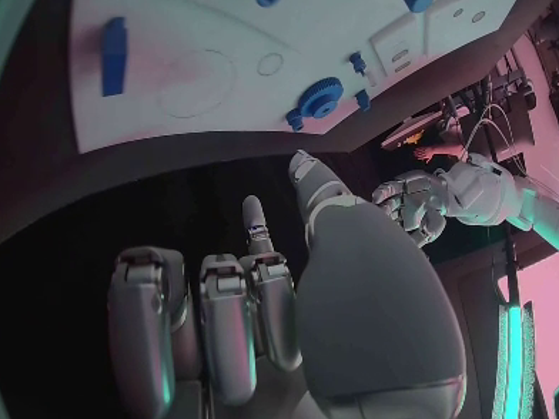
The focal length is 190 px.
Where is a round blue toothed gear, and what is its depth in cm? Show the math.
Pixel: (325, 94)
Edge pixels: (301, 111), (342, 86)
Apparent span = sqrt((342 - 301)^2 + (111 - 86)^2) = 48 px
Real span: about 5.6 cm
Distance from the camera = focal length * real span / apparent span = 190 * 5.6 / 48 = 22.2 cm
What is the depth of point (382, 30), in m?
0.144
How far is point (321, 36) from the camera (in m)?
0.130
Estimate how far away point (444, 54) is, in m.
0.216
